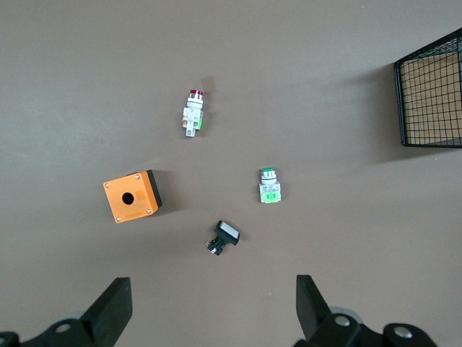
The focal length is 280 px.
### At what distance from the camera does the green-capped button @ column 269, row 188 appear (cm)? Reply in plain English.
52.2 cm or so.

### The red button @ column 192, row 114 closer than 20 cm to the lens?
no

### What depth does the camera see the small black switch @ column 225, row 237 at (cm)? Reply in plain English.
Estimated at 53.4 cm.

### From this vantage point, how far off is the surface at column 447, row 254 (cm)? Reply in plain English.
It's roughly 55.8 cm from the lens.

